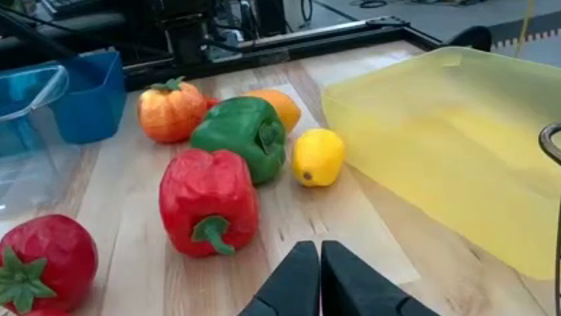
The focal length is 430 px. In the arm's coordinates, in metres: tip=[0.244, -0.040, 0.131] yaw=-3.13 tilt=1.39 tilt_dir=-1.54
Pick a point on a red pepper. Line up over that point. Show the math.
Red pepper: pixel (208, 194)
Going straight down, the gripper lands: below the image
Gap right in the image ≈ -0.069 m
Gap up in the image ≈ 0.169 m
Image right, in the arm's axes = (cos(yaw), sin(yaw)) = (cos(-3.13), sin(-3.13)) = (-1.000, -0.012)
Image up, in the arm's axes = (-sin(yaw), cos(yaw)) = (0.012, -1.000)
Move = gap right · image right + gap up · image up = -0.069 · (-1.000, -0.012) + 0.169 · (0.012, -1.000) = (0.071, -0.168) m
Target = tip + move = (0.244, -0.040) + (0.071, -0.168) = (0.315, -0.208) m
Distance to move = √(0.071² + (-0.168)²) = 0.182 m
Lined up before moving (within 0.02 m)? 0.182 ≥ 0.02, so no
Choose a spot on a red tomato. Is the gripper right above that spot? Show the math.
Red tomato: pixel (51, 238)
Going straight down, the gripper lands: below the image
Gap right in the image ≈ -0.171 m
Gap up in the image ≈ 0.141 m
Image right, in the arm's axes = (cos(yaw), sin(yaw)) = (cos(-3.13), sin(-3.13)) = (-1.000, -0.012)
Image up, in the arm's axes = (-sin(yaw), cos(yaw)) = (0.012, -1.000)
Move = gap right · image right + gap up · image up = -0.171 · (-1.000, -0.012) + 0.141 · (0.012, -1.000) = (0.173, -0.139) m
Target = tip + move = (0.244, -0.040) + (0.173, -0.139) = (0.417, -0.179) m
Distance to move = √(0.173² + (-0.139)²) = 0.222 m
Lined up (within 0.02 m)? 0.222 ≥ 0.02, so no
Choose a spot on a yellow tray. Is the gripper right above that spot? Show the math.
Yellow tray: pixel (439, 119)
Going straight down, the gripper lands: below the image
Gap right in the image ≈ 0.152 m
Gap up in the image ≈ 0.365 m
Image right, in the arm's axes = (cos(yaw), sin(yaw)) = (cos(-3.13), sin(-3.13)) = (-1.000, -0.012)
Image up, in the arm's axes = (-sin(yaw), cos(yaw)) = (0.012, -1.000)
Move = gap right · image right + gap up · image up = 0.152 · (-1.000, -0.012) + 0.365 · (0.012, -1.000) = (-0.148, -0.367) m
Target = tip + move = (0.244, -0.040) + (-0.148, -0.367) = (0.096, -0.407) m
Distance to move = √((-0.148)² + (-0.367)²) = 0.396 m
Lined up (within 0.02 m)? 0.396 ≥ 0.02, so no
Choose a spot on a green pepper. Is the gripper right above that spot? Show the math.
Green pepper: pixel (240, 127)
Going straight down, the gripper lands: below the image
Gap right in the image ≈ -0.053 m
Gap up in the image ≈ 0.267 m
Image right, in the arm's axes = (cos(yaw), sin(yaw)) = (cos(-3.13), sin(-3.13)) = (-1.000, -0.012)
Image up, in the arm's axes = (-sin(yaw), cos(yaw)) = (0.012, -1.000)
Move = gap right · image right + gap up · image up = -0.053 · (-1.000, -0.012) + 0.267 · (0.012, -1.000) = (0.056, -0.266) m
Target = tip + move = (0.244, -0.040) + (0.056, -0.266) = (0.300, -0.306) m
Distance to move = √(0.056² + (-0.266)²) = 0.272 m
Lined up (within 0.02 m)? 0.272 ≥ 0.02, so no
